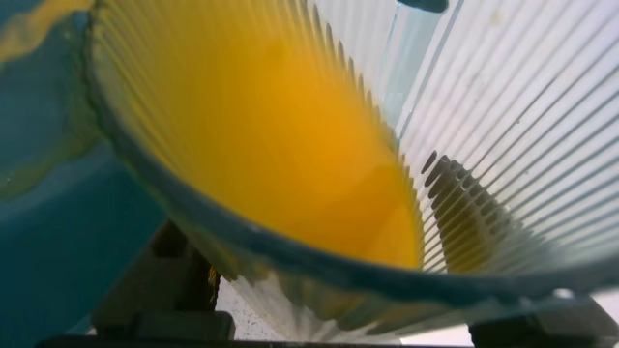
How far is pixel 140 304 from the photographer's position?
6.5cm

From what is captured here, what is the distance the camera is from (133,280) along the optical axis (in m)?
0.070
